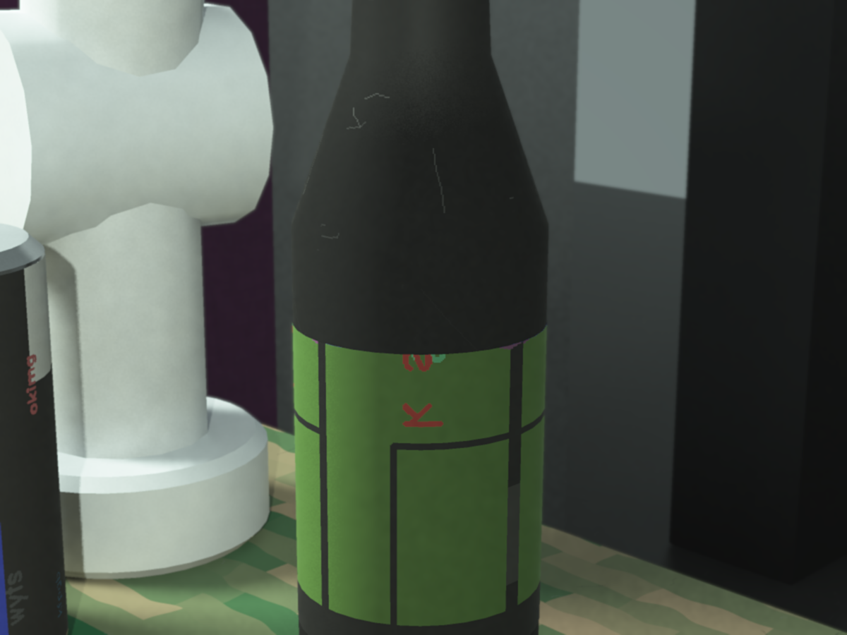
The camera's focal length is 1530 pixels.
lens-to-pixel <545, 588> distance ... 48.7 cm
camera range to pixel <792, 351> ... 231.1 cm
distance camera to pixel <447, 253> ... 32.8 cm
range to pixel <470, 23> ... 33.3 cm
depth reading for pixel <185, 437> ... 51.1 cm
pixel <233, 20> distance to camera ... 49.8 cm
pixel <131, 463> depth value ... 49.6 cm
